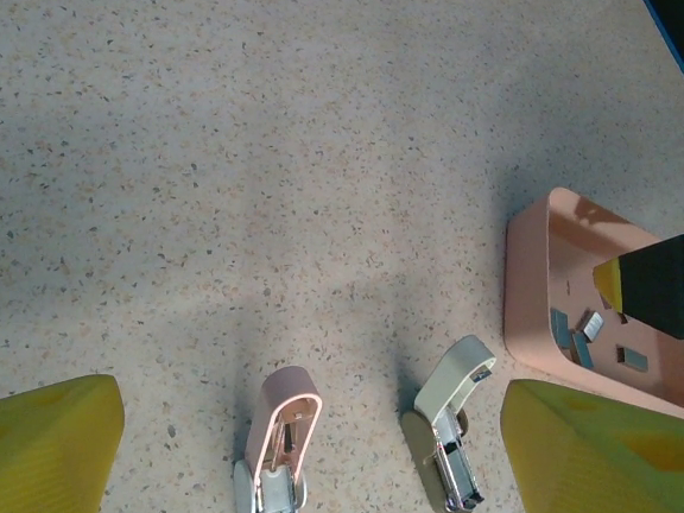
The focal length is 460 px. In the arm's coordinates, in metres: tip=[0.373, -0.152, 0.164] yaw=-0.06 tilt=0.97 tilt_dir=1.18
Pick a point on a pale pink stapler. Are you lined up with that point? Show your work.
Pale pink stapler: pixel (268, 477)
Spot straight below the gripper: (174, 421)
Error right in the image ~ 0.040 m
Error up in the image ~ -0.024 m
Image right, in the arm's axes = (cos(yaw), sin(yaw)) = (cos(-0.06), sin(-0.06)) = (0.998, -0.060)
Image up, in the arm's axes = (-sin(yaw), cos(yaw)) = (0.060, 0.998)
Move = error right * image right + error up * image up = 0.040 * (0.998, -0.060) + (-0.024) * (0.060, 0.998) = (0.038, -0.026) m
New position = tip + move = (0.373, -0.152) + (0.038, -0.026) = (0.411, -0.178) m
Distance to move = sqrt(0.038**2 + (-0.026)**2) = 0.046 m
Lined up (within 0.02 m)? 0.046 >= 0.02, so no
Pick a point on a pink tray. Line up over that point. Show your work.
Pink tray: pixel (567, 234)
Spot straight below the gripper: (174, 421)
Error right in the image ~ 0.292 m
Error up in the image ~ 0.147 m
Image right, in the arm's axes = (cos(yaw), sin(yaw)) = (cos(-0.06), sin(-0.06)) = (0.998, -0.060)
Image up, in the arm's axes = (-sin(yaw), cos(yaw)) = (0.060, 0.998)
Move = error right * image right + error up * image up = 0.292 * (0.998, -0.060) + 0.147 * (0.060, 0.998) = (0.300, 0.129) m
New position = tip + move = (0.373, -0.152) + (0.300, 0.129) = (0.673, -0.023) m
Distance to move = sqrt(0.300**2 + 0.129**2) = 0.327 m
Lined up already (within 0.02 m)? 0.327 >= 0.02, so no
